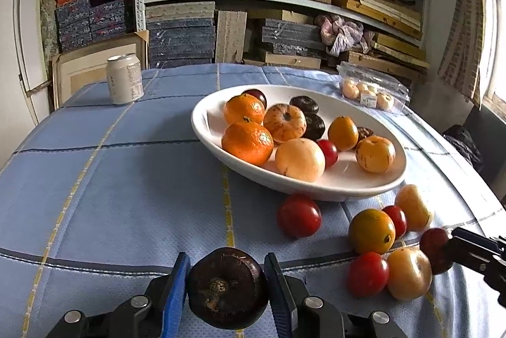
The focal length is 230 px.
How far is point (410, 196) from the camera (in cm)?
15.9
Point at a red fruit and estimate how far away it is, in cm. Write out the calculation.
Location: (298, 216)
Edge pixels: (284, 232), (314, 202)
Apparent size = √((314 - 284)² + (232 - 202)²) = 42 px
Real size ≈ 3.1 cm
Depth = focal length × real size / apparent size = 230 × 3.1 / 42 = 17.0 cm
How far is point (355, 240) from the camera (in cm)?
14.8
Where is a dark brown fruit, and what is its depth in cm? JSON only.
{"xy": [227, 287], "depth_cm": 10.2}
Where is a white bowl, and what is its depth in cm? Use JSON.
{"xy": [345, 180], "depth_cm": 20.7}
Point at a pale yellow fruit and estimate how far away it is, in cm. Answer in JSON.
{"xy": [300, 157], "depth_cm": 18.5}
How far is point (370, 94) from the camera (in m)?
0.396
